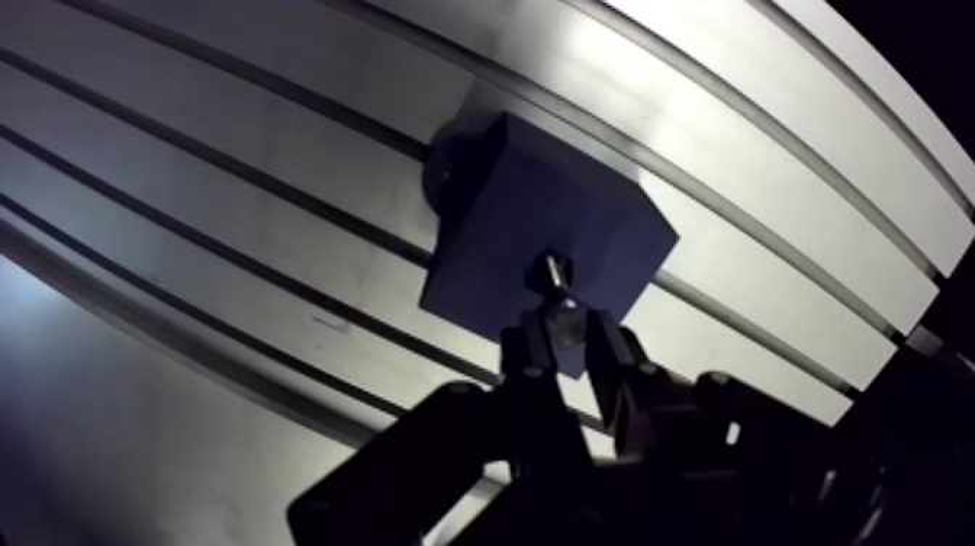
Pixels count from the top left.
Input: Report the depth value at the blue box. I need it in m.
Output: Approximately 0.196 m
